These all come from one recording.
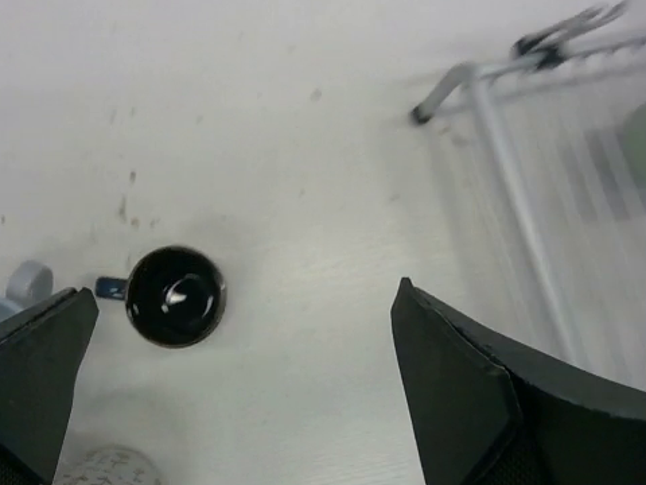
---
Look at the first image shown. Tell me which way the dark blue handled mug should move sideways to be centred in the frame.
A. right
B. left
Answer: A.
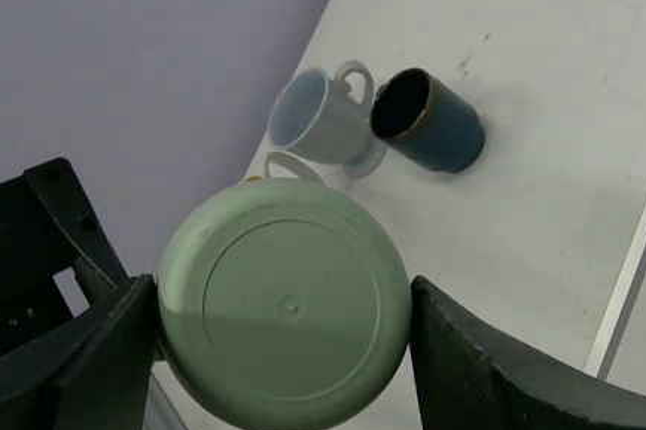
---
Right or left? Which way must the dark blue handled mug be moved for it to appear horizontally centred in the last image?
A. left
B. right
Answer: A.
